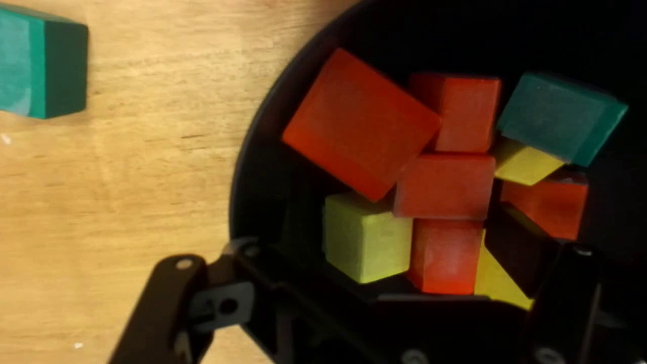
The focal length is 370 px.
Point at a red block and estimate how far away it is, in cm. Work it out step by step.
Location: (362, 128)
Opposite edges: (309, 91), (410, 162)
Size in pixels = sqrt((410 - 309)^2 + (162 - 91)^2) = 123 px
True size: about 4.5 cm
Depth = focal length * true size / size in pixels = 370 * 4.5 / 123 = 13.5 cm
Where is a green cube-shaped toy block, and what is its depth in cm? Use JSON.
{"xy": [367, 235], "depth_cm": 15.4}
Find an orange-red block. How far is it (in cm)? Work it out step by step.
Location: (443, 191)
Opposite edges: (397, 185), (491, 187)
Size in pixels = sqrt((491 - 397)^2 + (187 - 185)^2) = 94 px
True size: about 3.8 cm
Depth = focal length * true size / size in pixels = 370 * 3.8 / 94 = 15.0 cm
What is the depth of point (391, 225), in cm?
15.7
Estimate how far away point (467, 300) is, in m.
0.096
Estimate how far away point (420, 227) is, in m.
0.158
